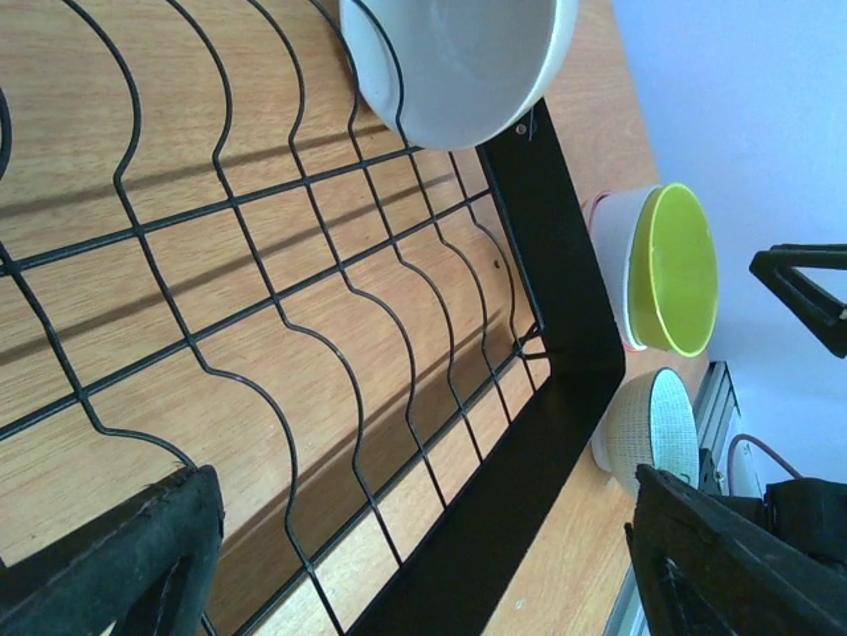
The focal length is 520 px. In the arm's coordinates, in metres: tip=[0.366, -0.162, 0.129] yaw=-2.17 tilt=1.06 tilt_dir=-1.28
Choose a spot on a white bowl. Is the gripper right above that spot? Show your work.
White bowl: pixel (478, 60)
Spot straight below the gripper: (158, 481)
Error right in the image ~ 0.091 m
Error up in the image ~ 0.192 m
Image right, in the arm's axes = (cos(yaw), sin(yaw)) = (cos(-2.17), sin(-2.17)) = (-0.564, -0.826)
Image up, in the arm's axes = (-sin(yaw), cos(yaw)) = (0.826, -0.564)
Move = error right * image right + error up * image up = 0.091 * (-0.564, -0.826) + 0.192 * (0.826, -0.564) = (0.107, -0.183) m
New position = tip + move = (0.366, -0.162) + (0.107, -0.183) = (0.473, -0.345) m
Distance to move = sqrt(0.107**2 + (-0.183)**2) = 0.212 m
Lined up (within 0.02 m)? 0.212 >= 0.02, so no
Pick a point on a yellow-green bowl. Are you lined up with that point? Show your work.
Yellow-green bowl: pixel (675, 261)
Spot straight below the gripper: (158, 481)
Error right in the image ~ 0.299 m
Error up in the image ~ 0.149 m
Image right, in the arm's axes = (cos(yaw), sin(yaw)) = (cos(-2.17), sin(-2.17)) = (-0.564, -0.826)
Image up, in the arm's axes = (-sin(yaw), cos(yaw)) = (0.826, -0.564)
Move = error right * image right + error up * image up = 0.299 * (-0.564, -0.826) + 0.149 * (0.826, -0.564) = (-0.046, -0.331) m
New position = tip + move = (0.366, -0.162) + (-0.046, -0.331) = (0.320, -0.493) m
Distance to move = sqrt((-0.046)**2 + (-0.331)**2) = 0.334 m
Lined up (within 0.02 m)? 0.334 >= 0.02, so no
